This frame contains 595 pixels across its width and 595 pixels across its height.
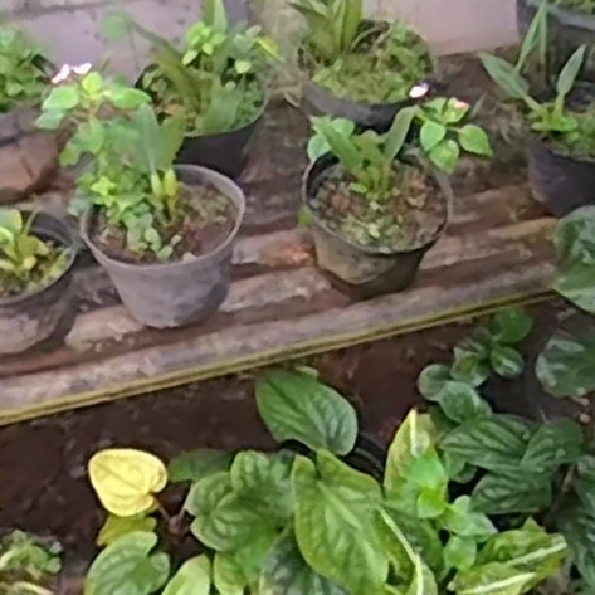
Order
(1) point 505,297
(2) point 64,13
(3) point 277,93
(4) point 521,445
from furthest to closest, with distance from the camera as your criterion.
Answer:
(2) point 64,13
(3) point 277,93
(1) point 505,297
(4) point 521,445

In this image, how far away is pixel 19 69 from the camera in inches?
46.85

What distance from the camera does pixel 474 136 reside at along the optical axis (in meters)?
1.064

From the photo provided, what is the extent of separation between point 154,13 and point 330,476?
1.111 metres

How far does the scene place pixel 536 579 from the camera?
1.056 metres

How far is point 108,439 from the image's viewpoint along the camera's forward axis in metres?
1.836

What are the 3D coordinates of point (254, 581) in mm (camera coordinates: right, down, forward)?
(-45, 305, 1102)

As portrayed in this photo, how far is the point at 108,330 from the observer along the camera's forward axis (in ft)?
3.835

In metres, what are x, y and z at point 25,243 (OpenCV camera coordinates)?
(-0.301, -0.062, 1.098)

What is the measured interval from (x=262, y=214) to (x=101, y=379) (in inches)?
12.90

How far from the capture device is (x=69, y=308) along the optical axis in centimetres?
111.4

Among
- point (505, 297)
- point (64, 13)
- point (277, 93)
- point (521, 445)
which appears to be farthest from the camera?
point (64, 13)

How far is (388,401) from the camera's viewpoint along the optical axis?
1956mm

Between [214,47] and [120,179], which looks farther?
[214,47]

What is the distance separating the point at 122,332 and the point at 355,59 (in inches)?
18.18

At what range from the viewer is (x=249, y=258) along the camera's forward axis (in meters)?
1.237

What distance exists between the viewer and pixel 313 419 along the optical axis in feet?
3.783

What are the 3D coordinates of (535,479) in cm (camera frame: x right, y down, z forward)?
(25.7, 19.6, 106.7)

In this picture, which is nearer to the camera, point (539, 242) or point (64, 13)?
point (539, 242)

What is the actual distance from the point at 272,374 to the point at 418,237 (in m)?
0.237

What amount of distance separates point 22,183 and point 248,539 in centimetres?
52.9

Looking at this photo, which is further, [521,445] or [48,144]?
[48,144]

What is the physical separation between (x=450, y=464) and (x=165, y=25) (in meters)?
1.148
